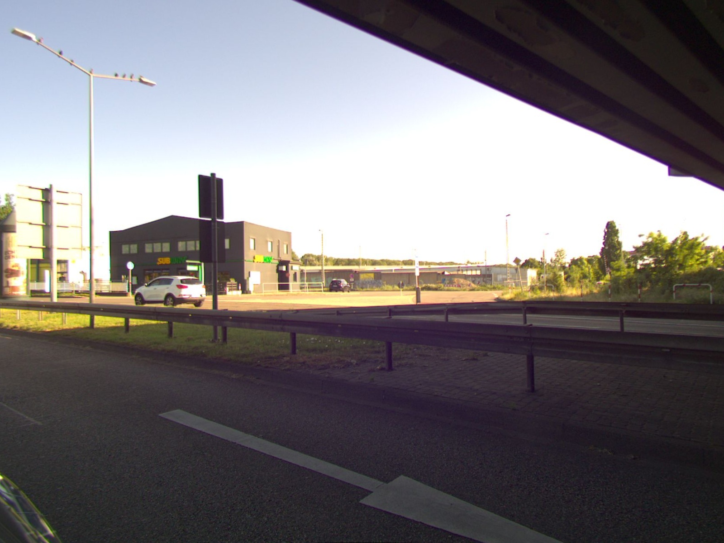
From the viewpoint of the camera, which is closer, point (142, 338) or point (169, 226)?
point (142, 338)

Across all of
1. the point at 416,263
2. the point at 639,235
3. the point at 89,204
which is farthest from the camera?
the point at 639,235

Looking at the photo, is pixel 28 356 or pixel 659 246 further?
pixel 659 246

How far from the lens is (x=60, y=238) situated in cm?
2035

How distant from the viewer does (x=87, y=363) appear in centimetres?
854

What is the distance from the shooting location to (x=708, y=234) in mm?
44644

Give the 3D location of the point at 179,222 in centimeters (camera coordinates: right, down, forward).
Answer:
(-1979, -520, 4936)

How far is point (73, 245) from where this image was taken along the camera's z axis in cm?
2076

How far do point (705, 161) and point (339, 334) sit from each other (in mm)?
14488

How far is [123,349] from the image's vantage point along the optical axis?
364 inches

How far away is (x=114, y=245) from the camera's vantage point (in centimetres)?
5223

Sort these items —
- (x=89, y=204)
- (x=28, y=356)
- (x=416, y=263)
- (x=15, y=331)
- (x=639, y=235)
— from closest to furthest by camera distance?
(x=28, y=356)
(x=15, y=331)
(x=89, y=204)
(x=416, y=263)
(x=639, y=235)

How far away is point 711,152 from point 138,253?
171ft

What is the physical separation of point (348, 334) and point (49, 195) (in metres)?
19.7

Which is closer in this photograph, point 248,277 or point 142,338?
point 142,338

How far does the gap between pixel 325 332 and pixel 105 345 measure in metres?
5.85

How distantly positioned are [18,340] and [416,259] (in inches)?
615

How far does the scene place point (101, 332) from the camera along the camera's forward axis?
11690mm

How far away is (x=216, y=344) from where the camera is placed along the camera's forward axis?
8.76 metres

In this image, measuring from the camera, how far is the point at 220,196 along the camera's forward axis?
390 inches

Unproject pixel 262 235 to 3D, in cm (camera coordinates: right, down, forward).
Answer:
(-1095, -386, 4980)

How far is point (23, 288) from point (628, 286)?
117ft

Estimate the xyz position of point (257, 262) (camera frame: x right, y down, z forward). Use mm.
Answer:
(-11277, -933, 48803)
